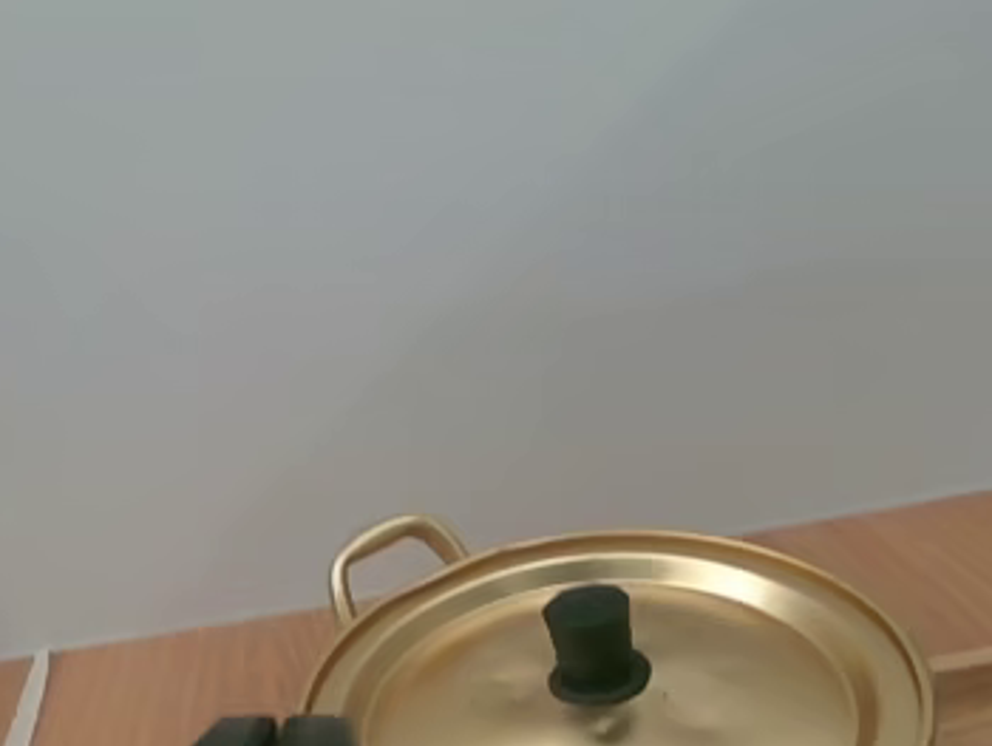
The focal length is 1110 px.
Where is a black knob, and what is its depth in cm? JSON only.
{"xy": [602, 667], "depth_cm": 29.3}
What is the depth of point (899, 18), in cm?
43.0
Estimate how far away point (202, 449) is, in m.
0.483
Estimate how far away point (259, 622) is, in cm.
51.5
